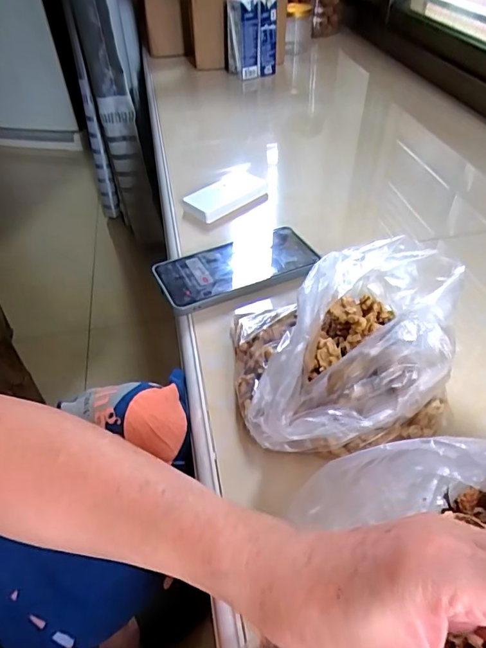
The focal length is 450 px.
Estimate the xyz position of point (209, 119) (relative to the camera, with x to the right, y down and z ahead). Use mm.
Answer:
(-65, -404, 894)

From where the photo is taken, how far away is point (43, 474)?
0.803ft

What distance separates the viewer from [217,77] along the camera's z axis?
87.1cm

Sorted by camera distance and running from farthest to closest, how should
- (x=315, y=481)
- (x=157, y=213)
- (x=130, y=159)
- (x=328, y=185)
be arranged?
(x=328, y=185) > (x=157, y=213) > (x=130, y=159) > (x=315, y=481)

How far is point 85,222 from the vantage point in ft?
5.043

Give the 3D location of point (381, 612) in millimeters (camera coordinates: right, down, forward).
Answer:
(48, 99, 156)

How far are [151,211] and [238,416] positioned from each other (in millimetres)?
913

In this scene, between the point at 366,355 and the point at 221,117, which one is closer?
the point at 366,355

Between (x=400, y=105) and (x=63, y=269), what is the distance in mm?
1154

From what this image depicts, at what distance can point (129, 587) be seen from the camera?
0.340 m

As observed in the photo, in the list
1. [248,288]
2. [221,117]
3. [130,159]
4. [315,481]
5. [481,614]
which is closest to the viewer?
[481,614]

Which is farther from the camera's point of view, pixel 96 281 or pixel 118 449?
pixel 96 281

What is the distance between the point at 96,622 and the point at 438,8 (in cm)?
114.0

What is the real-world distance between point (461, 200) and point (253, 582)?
1021mm

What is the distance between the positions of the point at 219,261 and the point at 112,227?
1.004 meters

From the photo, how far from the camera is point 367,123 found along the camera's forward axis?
3.975 ft

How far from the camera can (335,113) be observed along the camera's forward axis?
4.127 ft

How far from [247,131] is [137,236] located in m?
0.493

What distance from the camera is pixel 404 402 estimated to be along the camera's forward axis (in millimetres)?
282

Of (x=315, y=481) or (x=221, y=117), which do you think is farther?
(x=221, y=117)

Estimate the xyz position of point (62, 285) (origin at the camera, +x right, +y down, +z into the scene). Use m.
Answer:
(-0.624, -0.132, 1.563)

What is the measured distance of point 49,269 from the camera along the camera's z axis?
1.567 meters

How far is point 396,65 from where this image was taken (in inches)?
41.73
